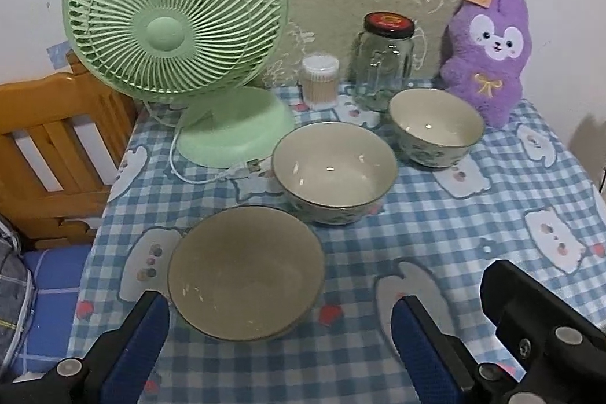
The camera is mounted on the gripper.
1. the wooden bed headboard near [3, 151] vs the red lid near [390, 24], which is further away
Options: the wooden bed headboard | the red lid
the wooden bed headboard
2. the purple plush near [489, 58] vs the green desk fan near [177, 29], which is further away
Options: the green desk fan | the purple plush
the purple plush
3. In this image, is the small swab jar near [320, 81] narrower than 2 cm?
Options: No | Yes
No
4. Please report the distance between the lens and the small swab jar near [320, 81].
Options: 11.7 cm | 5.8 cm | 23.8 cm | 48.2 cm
48.2 cm
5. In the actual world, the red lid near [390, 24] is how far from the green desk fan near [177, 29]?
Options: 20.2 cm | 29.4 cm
29.4 cm
